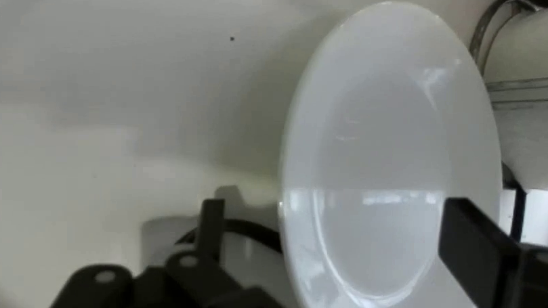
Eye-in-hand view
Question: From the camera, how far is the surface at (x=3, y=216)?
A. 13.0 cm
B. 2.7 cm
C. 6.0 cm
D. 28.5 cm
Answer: A

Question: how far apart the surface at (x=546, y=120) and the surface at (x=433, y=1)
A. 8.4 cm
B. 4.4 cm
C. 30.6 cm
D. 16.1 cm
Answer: A

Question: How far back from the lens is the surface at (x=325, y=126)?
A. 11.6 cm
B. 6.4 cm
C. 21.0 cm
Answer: C

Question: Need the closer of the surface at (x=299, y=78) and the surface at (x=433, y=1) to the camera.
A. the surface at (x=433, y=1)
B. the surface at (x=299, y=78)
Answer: B

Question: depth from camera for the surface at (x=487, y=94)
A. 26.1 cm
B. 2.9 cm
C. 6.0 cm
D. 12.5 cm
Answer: A

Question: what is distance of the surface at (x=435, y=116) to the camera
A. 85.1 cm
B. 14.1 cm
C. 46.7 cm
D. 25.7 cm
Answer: D

